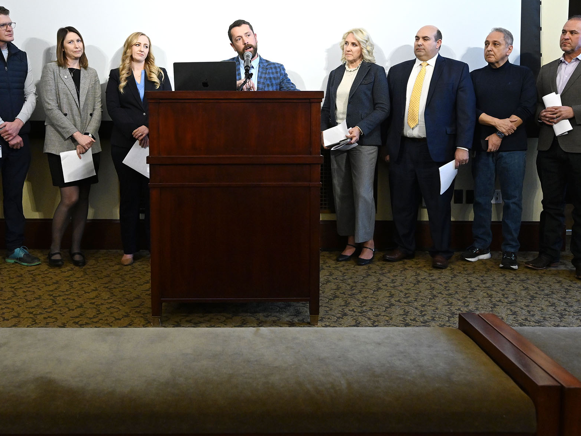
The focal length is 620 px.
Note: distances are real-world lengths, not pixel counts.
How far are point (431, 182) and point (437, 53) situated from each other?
91 cm

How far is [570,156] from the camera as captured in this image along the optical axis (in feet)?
13.7

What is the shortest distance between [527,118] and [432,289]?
147 centimetres

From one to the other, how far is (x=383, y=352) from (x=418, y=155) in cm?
329

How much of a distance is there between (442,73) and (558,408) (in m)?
3.54

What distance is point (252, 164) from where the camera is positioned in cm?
282

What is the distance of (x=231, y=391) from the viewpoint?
3.63 ft

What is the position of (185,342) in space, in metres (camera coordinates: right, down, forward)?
(-0.23, 0.27, 1.35)

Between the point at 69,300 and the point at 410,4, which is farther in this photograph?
the point at 410,4

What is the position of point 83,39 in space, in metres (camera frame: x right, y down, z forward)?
(-1.55, -1.34, 4.56)

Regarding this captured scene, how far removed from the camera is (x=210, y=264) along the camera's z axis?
2874mm

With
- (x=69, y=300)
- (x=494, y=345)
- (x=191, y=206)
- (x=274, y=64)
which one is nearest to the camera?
(x=494, y=345)

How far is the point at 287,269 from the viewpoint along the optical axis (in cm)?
290

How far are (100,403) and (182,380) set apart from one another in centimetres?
15

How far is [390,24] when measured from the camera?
4.71 meters

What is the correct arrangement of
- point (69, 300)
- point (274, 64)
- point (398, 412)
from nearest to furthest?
point (398, 412) < point (69, 300) < point (274, 64)

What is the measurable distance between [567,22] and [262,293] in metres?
2.94

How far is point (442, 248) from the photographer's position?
14.5ft

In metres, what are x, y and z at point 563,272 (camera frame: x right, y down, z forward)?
(1.81, 0.36, 4.26)

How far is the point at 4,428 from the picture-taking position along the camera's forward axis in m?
1.04

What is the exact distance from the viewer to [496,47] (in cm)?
431

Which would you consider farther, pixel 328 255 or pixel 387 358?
pixel 328 255

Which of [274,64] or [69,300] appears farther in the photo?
[274,64]
